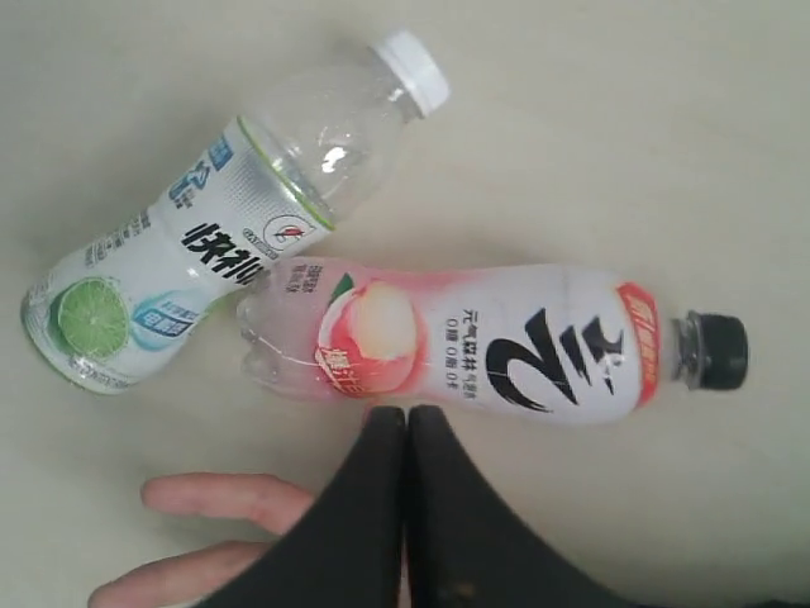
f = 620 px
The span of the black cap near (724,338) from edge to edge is 17 mm.
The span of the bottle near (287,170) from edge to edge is 58 mm.
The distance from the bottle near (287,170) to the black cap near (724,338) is 193 mm.
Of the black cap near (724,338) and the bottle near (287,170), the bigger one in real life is the bottle.
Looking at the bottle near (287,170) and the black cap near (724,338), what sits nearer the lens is the black cap.
